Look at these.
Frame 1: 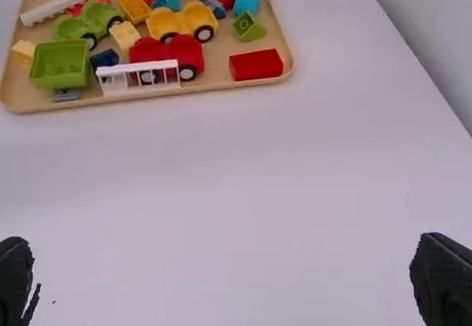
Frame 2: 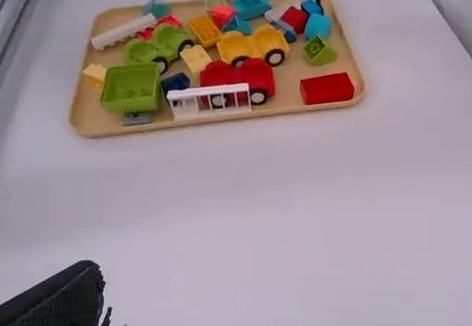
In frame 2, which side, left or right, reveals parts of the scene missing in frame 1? left
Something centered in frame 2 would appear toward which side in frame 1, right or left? left
